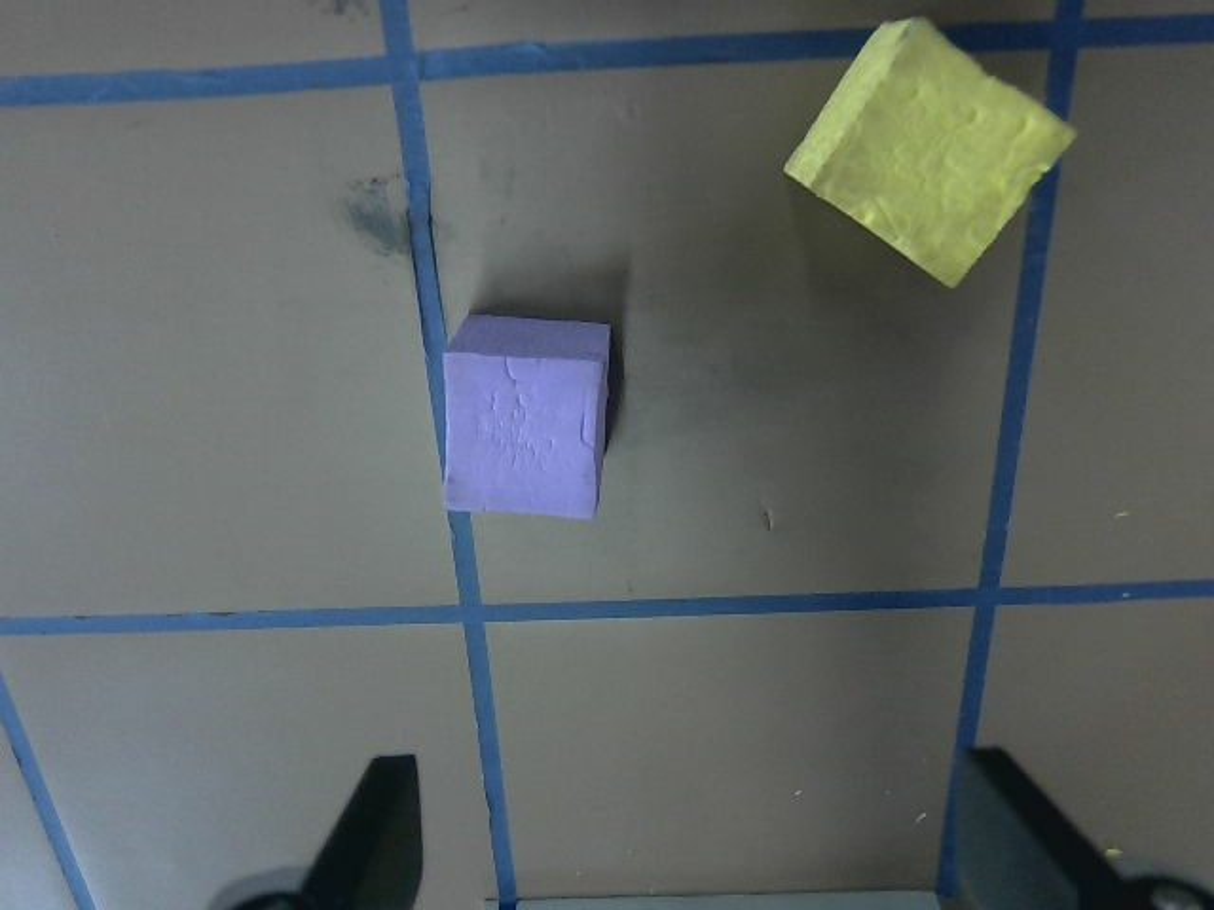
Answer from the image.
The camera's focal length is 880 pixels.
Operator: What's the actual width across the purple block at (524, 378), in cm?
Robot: Looks like 5.6 centimetres.
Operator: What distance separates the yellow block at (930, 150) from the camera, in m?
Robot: 0.275 metres or so.
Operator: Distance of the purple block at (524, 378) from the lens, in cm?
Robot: About 30.6 centimetres from the camera.
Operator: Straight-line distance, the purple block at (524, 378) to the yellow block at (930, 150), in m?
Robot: It's about 0.151 metres.
